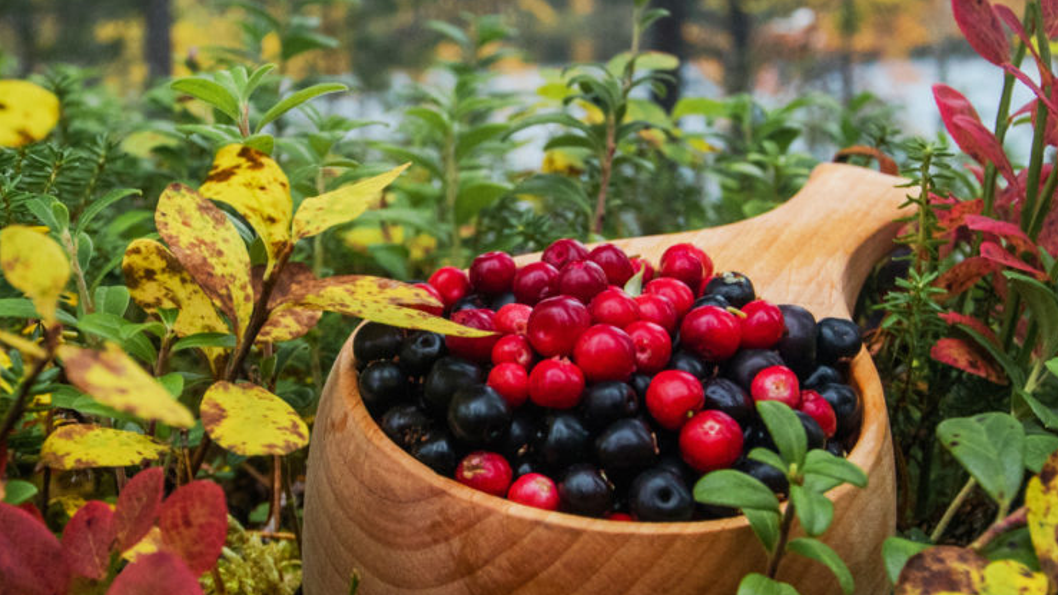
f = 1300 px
Which one is less deep in the scene, the carved wooden bowl or the pile of berry?
Answer: the carved wooden bowl
How long is the pile of berry from one end to the other? Roughly is fine. Say it as you would aloud.
Answer: ninety-four millimetres
